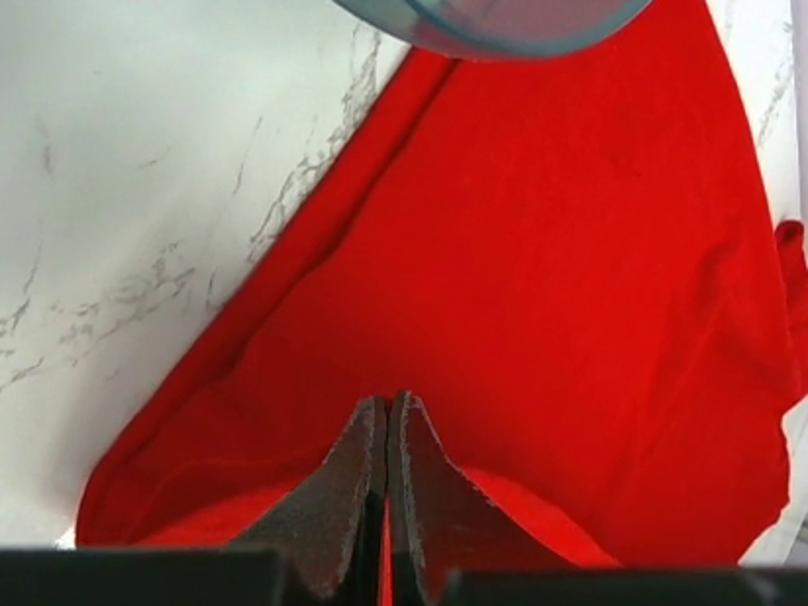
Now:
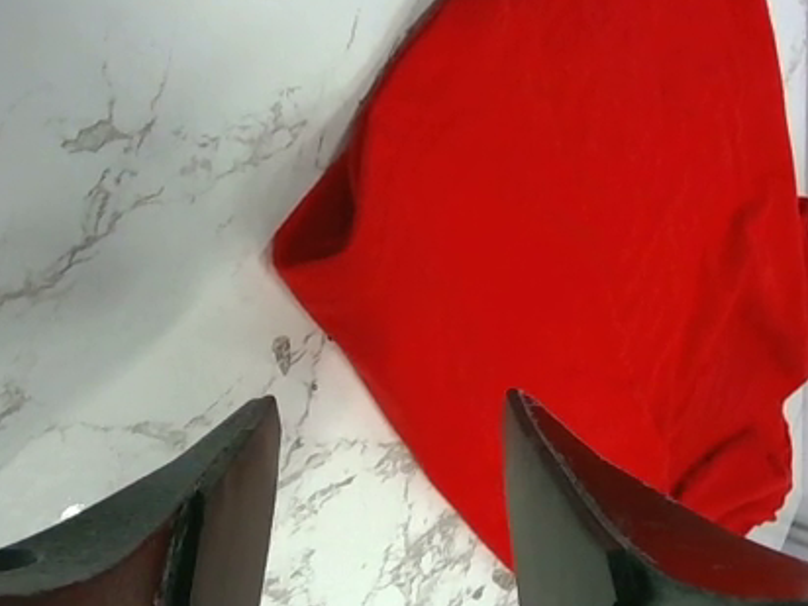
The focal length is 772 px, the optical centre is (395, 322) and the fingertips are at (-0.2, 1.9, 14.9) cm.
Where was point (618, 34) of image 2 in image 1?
[553, 116]
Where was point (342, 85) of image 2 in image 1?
[231, 227]
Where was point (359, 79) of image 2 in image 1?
[251, 218]
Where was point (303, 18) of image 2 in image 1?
[181, 178]
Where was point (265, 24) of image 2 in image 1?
[140, 192]
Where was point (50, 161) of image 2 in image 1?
out of view
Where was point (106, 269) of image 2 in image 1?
out of view
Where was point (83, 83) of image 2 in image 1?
out of view
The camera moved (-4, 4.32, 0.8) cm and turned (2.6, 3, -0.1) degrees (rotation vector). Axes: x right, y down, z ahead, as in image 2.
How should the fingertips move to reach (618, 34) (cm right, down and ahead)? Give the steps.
Same point in image 1: (553, 116)
Lens distortion: small
With the camera's turn undone = (553, 116) rotated by (-2.6, -3, 0.1) degrees = (510, 155)
Parallax in y = 155 − 34 = 121 px
Pixels from centre = 155 − 322 = -167 px
Depth = (focal length × move down − pixels from centre × move ahead) / parallax = (772 × 4.32 − (-167) × 0.8) / 121 = (3335.04 − (-133.6)) / 121 = 3468.64 / 121 = 28.7 cm
Right of the camera = (x − centre x) × depth / focal length = (618 − 395) × 28.7 / 772 = 8.3 cm
Down from the camera = (y − centre y) × depth / focal length = (34 − 322) × 28.7 / 772 = -10.7 cm
From the fingertips = (right, down, depth) − fingertips = (8.3, -10.7, 28.7) − (-0.2, 1.9, 14.9) = (8.5, -12.6, 13.8) cm
Between the fingers? no
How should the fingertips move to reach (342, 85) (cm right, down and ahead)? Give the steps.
Same point in image 1: (231, 227)
Lens distortion: small
With the camera's turn undone = (231, 227) rotated by (-2.6, -3, 0.1) degrees = (189, 261)
Parallax in y = 261 − 85 = 176 px
Pixels from centre = 261 − 322 = -61 px
Depth = (focal length × move down − pixels from centre × move ahead) / parallax = (772 × 4.32 − (-61) × 0.8) / 176 = (3335.04 − (-48.8)) / 176 = 3383.84 / 176 = 19.2 cm
Right of the camera = (x − centre x) × depth / focal length = (342 − 395) × 19.2 / 772 = -1.3 cm
Down from the camera = (y − centre y) × depth / focal length = (85 − 322) × 19.2 / 772 = -5.9 cm
From the fingertips = (right, down, depth) − fingertips = (-1.3, -5.9, 19.2) − (-0.2, 1.9, 14.9) = (-1.1, -7.8, 4.3) cm
Between the fingers? no
